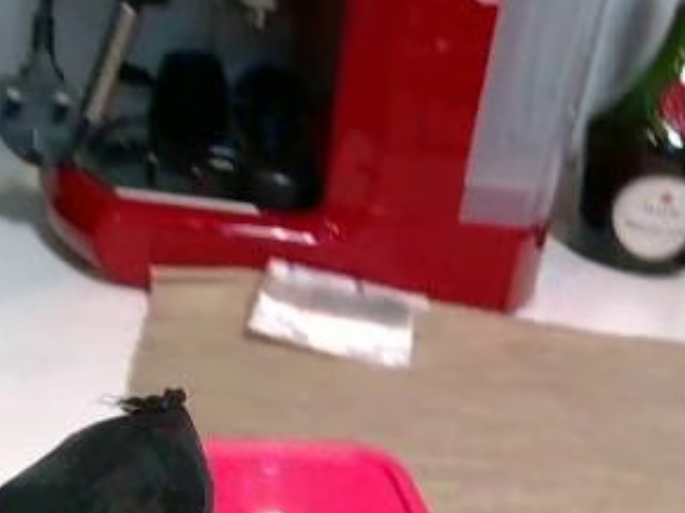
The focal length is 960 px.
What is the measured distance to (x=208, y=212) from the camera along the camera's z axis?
46.1cm

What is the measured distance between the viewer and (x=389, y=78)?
1.461ft

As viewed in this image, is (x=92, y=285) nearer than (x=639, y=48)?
Yes

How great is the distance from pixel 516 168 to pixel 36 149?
22.9 cm

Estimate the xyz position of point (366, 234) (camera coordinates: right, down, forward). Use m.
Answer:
(0.012, -0.010, 0.467)

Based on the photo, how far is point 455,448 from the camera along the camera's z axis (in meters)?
0.36

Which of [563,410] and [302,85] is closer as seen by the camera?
[563,410]

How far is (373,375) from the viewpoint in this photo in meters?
0.41

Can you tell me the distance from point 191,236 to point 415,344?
11.5cm

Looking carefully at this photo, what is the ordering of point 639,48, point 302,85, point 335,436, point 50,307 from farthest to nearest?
point 639,48 > point 302,85 > point 50,307 > point 335,436

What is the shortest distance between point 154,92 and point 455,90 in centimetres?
23.1

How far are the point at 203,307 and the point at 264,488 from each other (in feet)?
0.83

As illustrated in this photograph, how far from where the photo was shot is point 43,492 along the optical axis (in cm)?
7.6

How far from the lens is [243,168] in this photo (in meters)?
0.49

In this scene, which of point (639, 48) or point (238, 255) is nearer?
point (238, 255)

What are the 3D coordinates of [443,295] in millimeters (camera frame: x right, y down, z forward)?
(52, 21, 481)

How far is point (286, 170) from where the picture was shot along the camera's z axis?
1.566ft

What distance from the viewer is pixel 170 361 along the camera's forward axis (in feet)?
1.29

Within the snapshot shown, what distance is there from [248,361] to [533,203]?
17.2 cm

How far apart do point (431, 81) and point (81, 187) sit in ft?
0.57

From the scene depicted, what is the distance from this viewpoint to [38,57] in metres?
0.48

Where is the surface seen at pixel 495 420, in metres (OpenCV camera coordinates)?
(0.063, 0.068, 0.385)

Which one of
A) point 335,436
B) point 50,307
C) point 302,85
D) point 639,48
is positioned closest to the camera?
point 335,436
